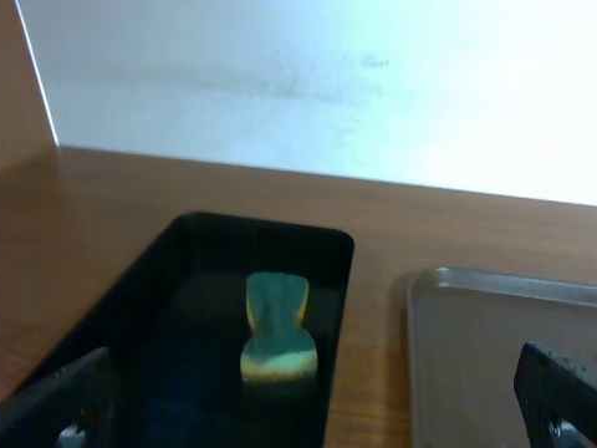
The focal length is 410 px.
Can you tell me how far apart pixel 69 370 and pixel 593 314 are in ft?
1.436

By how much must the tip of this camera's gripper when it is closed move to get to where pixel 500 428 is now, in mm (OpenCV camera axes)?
(136, 108, 176)

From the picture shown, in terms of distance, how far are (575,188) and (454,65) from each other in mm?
255

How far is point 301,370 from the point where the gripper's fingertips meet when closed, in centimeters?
21.6

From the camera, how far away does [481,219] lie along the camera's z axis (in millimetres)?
521

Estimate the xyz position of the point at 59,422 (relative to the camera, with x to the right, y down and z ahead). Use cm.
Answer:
(-4.4, 3.7, 7.7)

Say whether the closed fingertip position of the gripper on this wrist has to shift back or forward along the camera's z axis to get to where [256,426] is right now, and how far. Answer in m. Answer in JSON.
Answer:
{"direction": "forward", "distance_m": 0.181}

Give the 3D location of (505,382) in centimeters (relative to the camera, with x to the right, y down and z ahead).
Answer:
(16.1, 12.3, 30.2)

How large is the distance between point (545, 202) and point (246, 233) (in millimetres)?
441

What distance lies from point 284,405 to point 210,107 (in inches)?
18.83

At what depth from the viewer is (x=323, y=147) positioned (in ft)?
2.032

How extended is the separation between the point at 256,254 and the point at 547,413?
0.371 metres

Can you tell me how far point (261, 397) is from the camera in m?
0.296

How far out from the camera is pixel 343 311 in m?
0.359

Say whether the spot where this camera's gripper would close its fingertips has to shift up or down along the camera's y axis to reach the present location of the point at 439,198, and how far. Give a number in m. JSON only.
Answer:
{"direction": "up", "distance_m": 0.071}

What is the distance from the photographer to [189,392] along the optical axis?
0.300m

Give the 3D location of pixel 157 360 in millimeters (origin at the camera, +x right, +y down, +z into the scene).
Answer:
(-111, 108, 325)

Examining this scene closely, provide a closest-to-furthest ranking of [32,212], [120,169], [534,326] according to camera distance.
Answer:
1. [534,326]
2. [32,212]
3. [120,169]

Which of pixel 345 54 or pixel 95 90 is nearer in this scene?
pixel 345 54

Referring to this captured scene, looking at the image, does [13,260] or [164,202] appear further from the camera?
[164,202]

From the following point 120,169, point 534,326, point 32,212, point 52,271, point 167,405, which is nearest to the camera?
point 167,405

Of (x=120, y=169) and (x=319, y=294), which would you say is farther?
(x=120, y=169)

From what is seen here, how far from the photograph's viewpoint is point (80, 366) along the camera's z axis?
0.084 metres

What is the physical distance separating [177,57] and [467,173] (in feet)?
1.518

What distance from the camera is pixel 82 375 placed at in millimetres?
84

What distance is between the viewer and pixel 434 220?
51.7 centimetres

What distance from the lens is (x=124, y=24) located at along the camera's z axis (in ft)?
1.969
